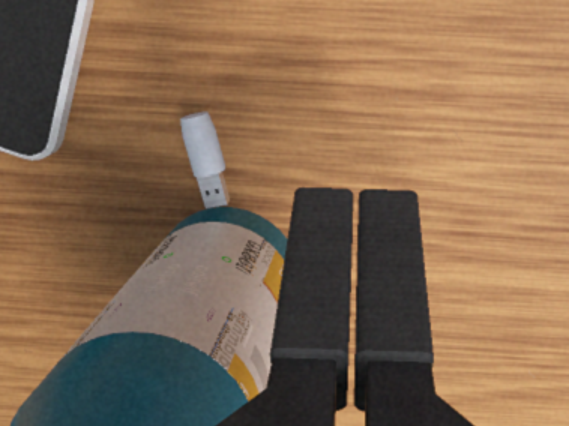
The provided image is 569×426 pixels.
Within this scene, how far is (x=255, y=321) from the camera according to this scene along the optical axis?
0.169 m

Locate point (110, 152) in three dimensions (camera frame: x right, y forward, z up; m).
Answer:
(-0.063, 0.220, 0.023)

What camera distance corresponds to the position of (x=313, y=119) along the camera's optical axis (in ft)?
0.666

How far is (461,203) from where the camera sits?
0.676 ft

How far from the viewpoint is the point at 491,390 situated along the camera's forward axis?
0.233 meters

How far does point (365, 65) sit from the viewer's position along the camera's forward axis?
7.61 inches

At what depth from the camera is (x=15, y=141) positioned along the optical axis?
0.215 meters

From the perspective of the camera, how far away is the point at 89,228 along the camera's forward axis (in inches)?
9.16

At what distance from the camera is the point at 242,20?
0.638ft
